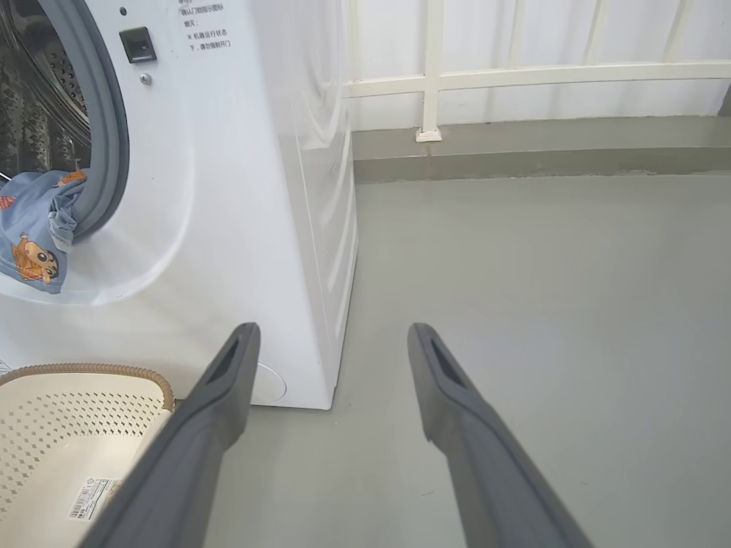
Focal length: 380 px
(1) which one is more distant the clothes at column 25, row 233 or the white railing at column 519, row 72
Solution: The white railing lies farther out.
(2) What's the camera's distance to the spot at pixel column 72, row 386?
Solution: The spot at pixel column 72, row 386 sits about 42.9 centimeters away.
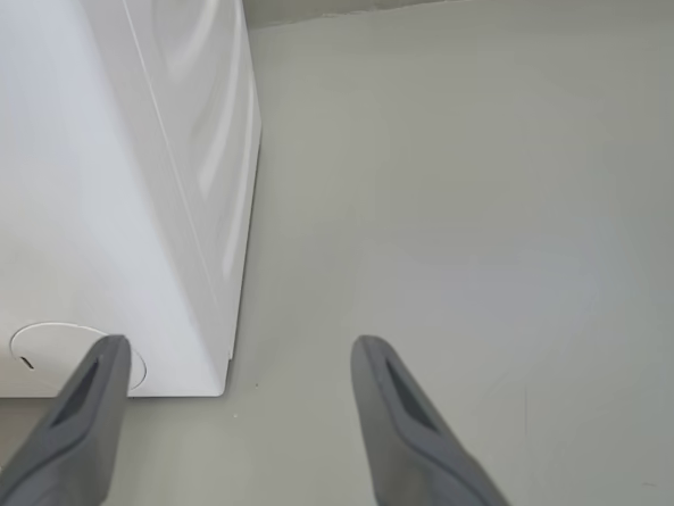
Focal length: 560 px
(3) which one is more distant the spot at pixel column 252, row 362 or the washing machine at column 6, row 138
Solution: The spot at pixel column 252, row 362 lies farther out.
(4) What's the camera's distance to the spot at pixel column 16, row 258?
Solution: The spot at pixel column 16, row 258 sits about 30.2 centimeters away.
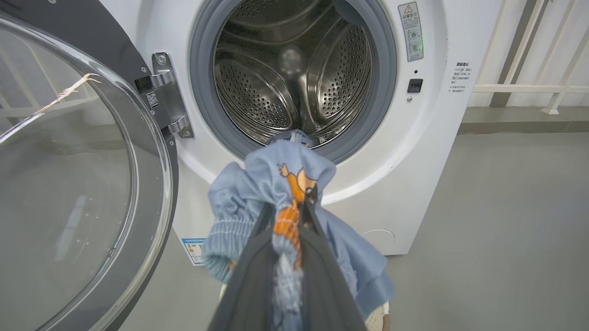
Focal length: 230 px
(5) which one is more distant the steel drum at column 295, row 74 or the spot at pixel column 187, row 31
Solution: The steel drum at column 295, row 74 lies farther out.
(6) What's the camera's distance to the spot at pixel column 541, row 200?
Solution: The spot at pixel column 541, row 200 sits about 72.4 centimeters away.
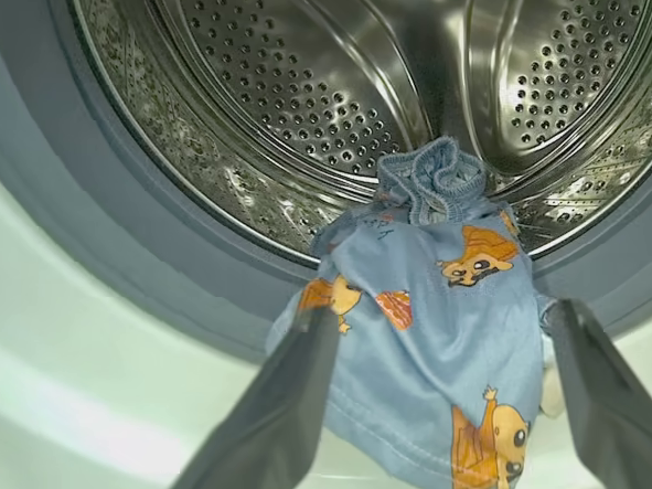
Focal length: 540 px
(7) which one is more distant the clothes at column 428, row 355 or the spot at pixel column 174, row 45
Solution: The spot at pixel column 174, row 45 lies farther out.
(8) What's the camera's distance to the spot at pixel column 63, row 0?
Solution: The spot at pixel column 63, row 0 sits about 24.0 centimeters away.
